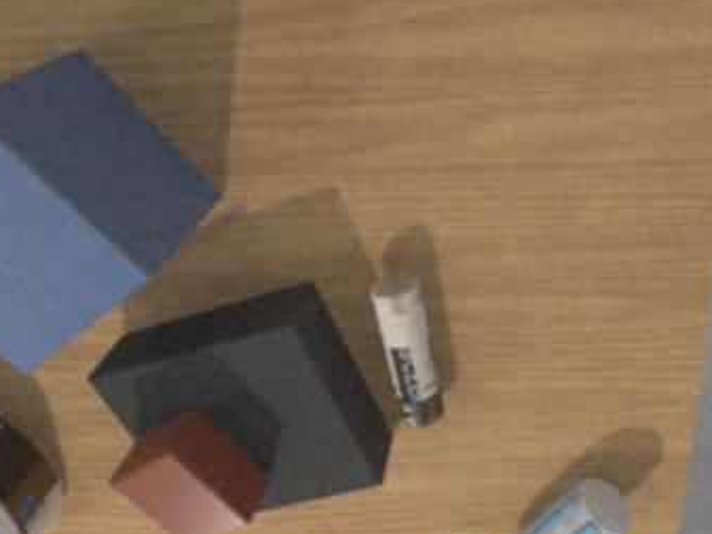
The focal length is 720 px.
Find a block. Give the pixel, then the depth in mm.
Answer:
(34, 207), 176 mm

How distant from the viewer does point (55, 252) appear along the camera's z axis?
0.18m

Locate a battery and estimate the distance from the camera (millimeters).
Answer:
[408,349], 220 millimeters

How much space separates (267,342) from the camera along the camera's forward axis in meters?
0.21

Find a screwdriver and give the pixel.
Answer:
(579, 530)

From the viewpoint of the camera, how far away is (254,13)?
0.647 ft

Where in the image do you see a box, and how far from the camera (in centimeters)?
[258,391], 22.3 centimeters

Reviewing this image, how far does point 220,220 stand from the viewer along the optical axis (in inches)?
8.97

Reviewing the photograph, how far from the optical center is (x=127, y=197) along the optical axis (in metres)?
0.19

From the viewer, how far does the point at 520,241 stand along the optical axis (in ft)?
0.69
